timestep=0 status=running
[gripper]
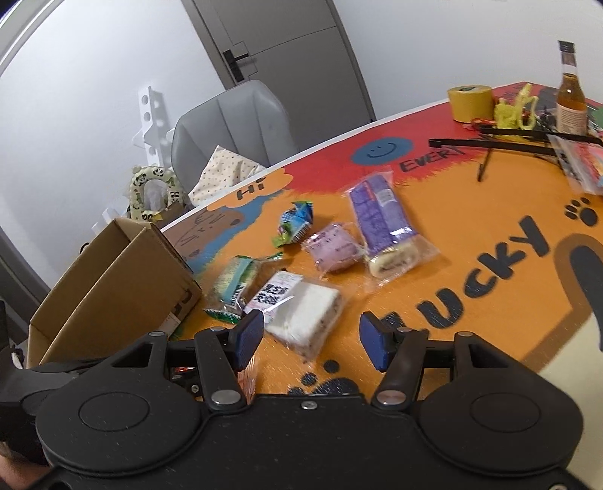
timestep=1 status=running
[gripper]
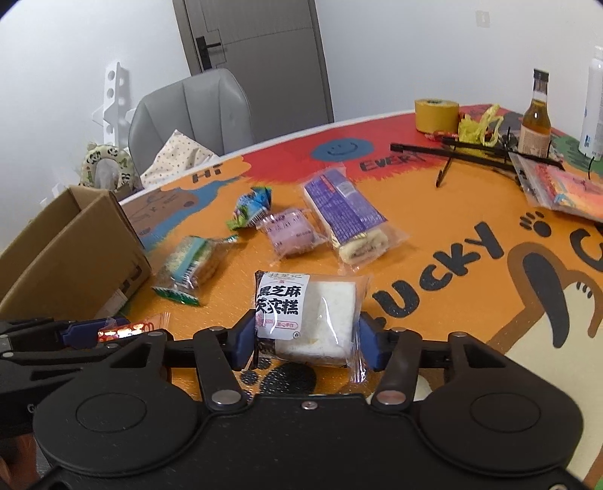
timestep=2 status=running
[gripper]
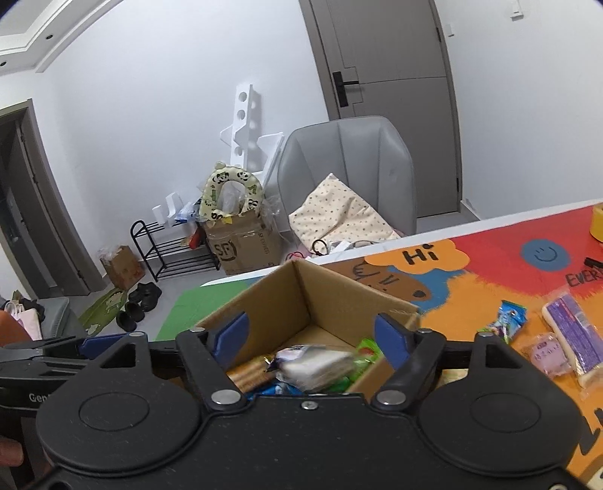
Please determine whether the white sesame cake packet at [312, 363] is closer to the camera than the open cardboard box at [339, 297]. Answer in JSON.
{"result": true}
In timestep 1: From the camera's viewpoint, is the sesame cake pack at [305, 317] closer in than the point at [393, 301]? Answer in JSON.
{"result": true}
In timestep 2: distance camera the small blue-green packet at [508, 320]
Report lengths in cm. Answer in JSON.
{"result_cm": 24.1}
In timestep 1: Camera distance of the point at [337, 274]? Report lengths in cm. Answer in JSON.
{"result_cm": 22.1}
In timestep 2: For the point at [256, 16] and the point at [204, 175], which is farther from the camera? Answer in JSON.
{"result": "point at [204, 175]"}
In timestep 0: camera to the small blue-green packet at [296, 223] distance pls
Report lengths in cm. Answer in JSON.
{"result_cm": 28.8}
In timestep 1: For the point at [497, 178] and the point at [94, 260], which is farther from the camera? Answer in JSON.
{"result": "point at [497, 178]"}
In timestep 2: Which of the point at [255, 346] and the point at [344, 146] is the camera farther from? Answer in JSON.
{"result": "point at [344, 146]"}
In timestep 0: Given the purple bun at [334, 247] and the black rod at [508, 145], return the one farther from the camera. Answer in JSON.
{"result": "black rod"}
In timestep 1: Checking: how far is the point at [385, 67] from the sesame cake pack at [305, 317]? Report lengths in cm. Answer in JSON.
{"result_cm": 131.1}
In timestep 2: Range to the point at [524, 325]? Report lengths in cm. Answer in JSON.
{"result_cm": 25.2}
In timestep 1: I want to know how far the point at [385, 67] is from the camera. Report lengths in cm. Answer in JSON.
{"result_cm": 105.7}
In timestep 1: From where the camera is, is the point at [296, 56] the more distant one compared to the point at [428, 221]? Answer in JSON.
{"result": true}
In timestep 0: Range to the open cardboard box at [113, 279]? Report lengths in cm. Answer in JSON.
{"result_cm": 20.3}
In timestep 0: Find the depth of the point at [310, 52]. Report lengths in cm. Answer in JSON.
{"result_cm": 152.3}
